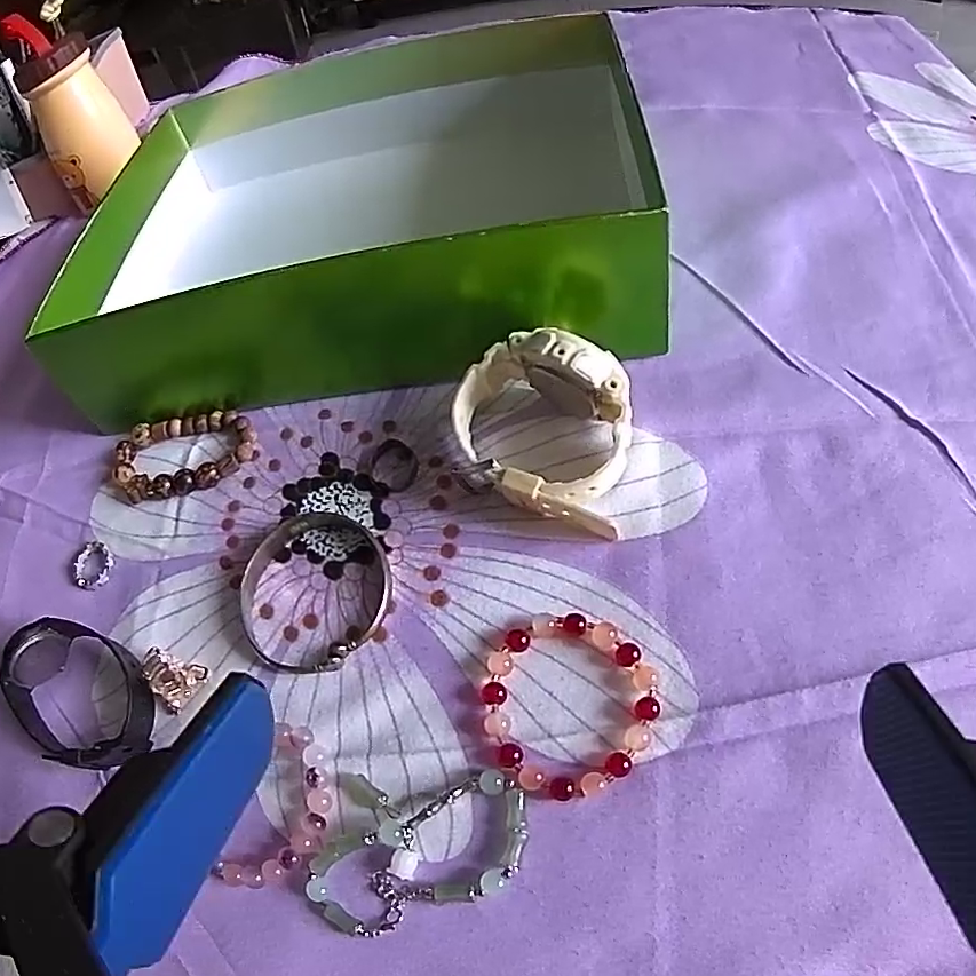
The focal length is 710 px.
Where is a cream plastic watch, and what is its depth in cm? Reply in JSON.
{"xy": [572, 371], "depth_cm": 23.6}
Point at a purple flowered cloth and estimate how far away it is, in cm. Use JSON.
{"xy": [928, 434], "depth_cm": 25.2}
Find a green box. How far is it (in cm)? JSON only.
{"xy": [350, 222], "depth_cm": 35.6}
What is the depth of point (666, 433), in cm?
26.4
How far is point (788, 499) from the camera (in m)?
0.244
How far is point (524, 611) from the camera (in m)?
0.231
